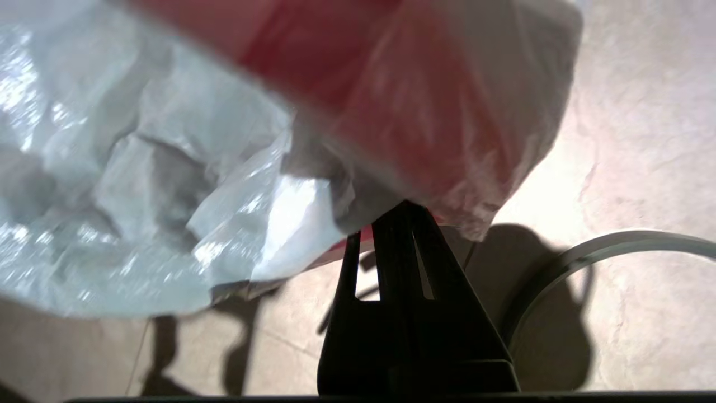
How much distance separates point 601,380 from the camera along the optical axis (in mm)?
328

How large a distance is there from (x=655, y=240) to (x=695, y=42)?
0.163 m

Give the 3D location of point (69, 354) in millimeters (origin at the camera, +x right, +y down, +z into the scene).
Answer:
(-379, 199, 465)

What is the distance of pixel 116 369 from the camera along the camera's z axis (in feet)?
1.485

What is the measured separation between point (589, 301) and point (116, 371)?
548 millimetres

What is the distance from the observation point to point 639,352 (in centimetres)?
31.9

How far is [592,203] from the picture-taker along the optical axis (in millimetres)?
316

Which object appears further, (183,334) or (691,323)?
(183,334)

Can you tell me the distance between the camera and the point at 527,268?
0.334 m

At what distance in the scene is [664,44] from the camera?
0.957ft

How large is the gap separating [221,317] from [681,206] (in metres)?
0.463

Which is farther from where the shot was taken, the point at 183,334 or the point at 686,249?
the point at 183,334

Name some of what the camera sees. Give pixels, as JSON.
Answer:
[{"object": "thin grey hoop", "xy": [615, 243]}]

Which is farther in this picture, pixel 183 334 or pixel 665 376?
pixel 183 334

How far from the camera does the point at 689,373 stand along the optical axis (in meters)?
0.312

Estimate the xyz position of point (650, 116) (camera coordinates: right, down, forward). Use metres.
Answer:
(0.245, -0.072, 0.300)

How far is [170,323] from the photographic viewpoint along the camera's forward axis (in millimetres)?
428

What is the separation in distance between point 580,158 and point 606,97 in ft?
0.180
